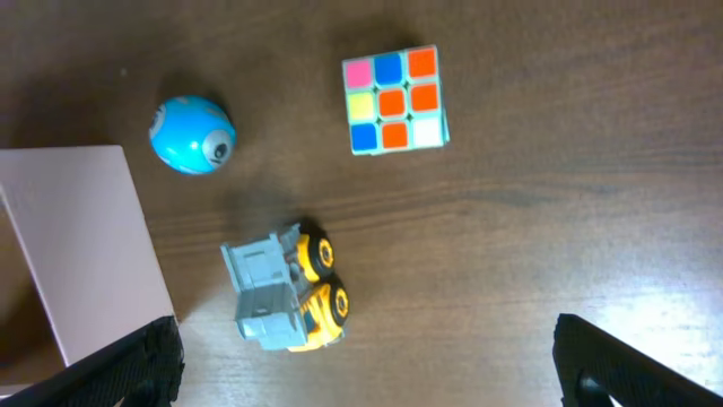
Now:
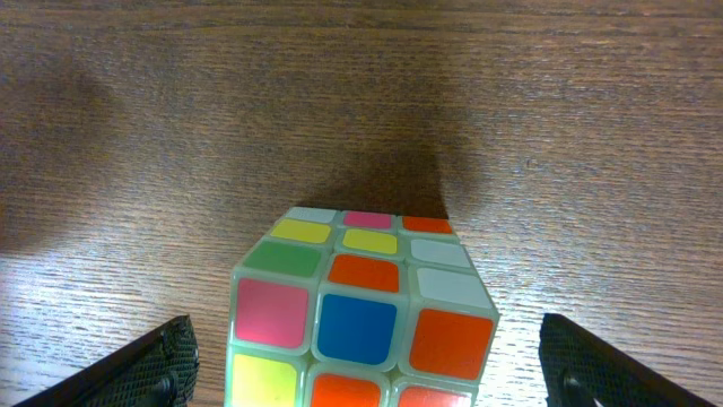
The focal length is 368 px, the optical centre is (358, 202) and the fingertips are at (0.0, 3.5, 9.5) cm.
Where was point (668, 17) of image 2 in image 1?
out of view
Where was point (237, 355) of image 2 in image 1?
[350, 97]
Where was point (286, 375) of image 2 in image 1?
[368, 98]
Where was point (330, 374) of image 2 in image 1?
[384, 92]
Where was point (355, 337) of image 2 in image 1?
[389, 72]
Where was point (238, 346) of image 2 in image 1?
[349, 92]
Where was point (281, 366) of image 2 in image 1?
[366, 95]
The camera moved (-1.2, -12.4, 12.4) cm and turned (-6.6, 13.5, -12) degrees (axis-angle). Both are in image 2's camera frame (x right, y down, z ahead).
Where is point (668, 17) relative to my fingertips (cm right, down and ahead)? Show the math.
Same point in image 1: out of view, so can't triangulate
Depth ≈ 10.6 cm
Right of the camera = (x − centre x) × depth / focal length = (668 − 358) × 10.6 / 368 = 8.9 cm
Down from the camera = (y − centre y) × depth / focal length = (17 − 202) × 10.6 / 368 = -5.3 cm
Offset = (right, down, depth) − fingertips = (8.9, -5.3, 10.6) − (0.0, 3.5, 9.5) = (8.9, -8.8, 1.1) cm
If I closed now, would that point be between the fingertips? no
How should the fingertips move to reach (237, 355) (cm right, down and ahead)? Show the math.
Same point in image 1: (350, 97)
Lens distortion: small
Without the rotation = (350, 97) rotated by (6.6, -13.5, 12) degrees = (288, 37)
Parallax in y = 37 − 355 = -318 px
Pixels from centre = 37 − 202 = -165 px
Depth = (focal length × move down − pixels from centre × move ahead) / parallax = (368 × (-12.4) − (-165) × 12.4) / (-318) = (-4563.2 − (-2046)) / (-318) = -2517.2 / (-318) = 7.9 cm
Right of the camera = (x − centre x) × depth / focal length = (237 − 358) × 7.9 / 368 = -2.6 cm
Down from the camera = (y − centre y) × depth / focal length = (355 − 202) × 7.9 / 368 = 3.3 cm
Offset = (right, down, depth) − fingertips = (-2.6, 3.3, 7.9) − (0.0, 3.5, 9.5) = (-2.6, -0.2, -1.6) cm
If I closed now, would that point be between the fingertips? maybe
